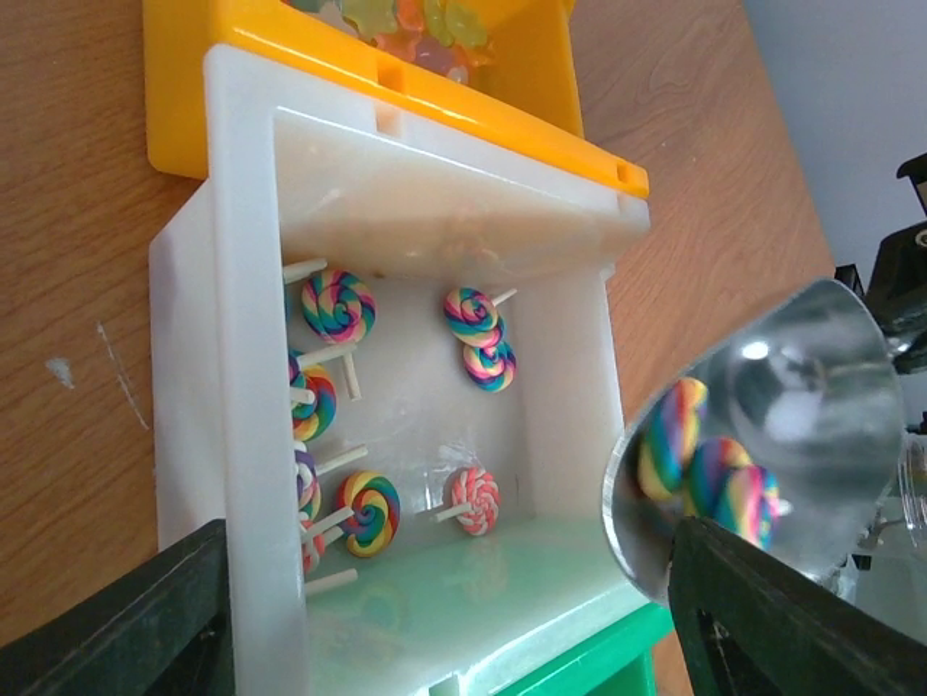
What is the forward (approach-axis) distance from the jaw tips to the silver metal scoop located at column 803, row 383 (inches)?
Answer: It's 2.6in.
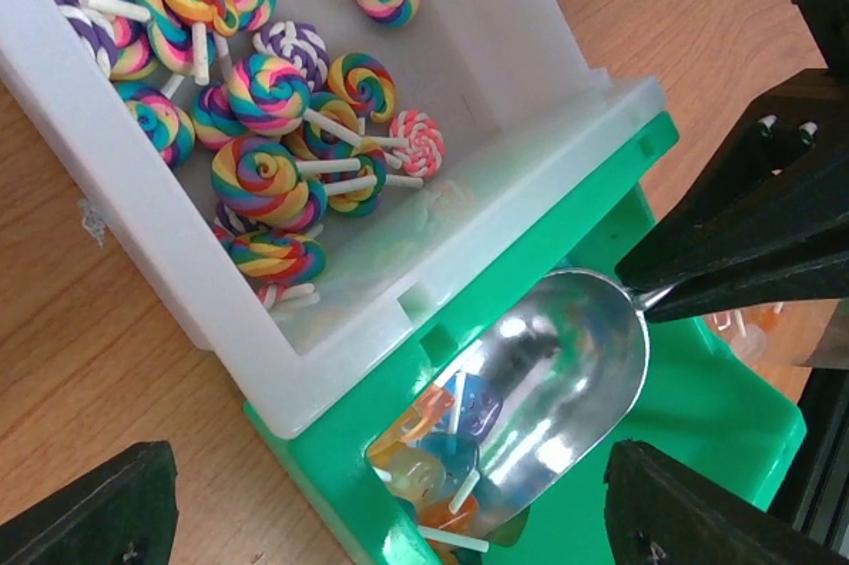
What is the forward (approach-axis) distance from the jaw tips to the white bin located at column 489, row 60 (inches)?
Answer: It's 6.2in.
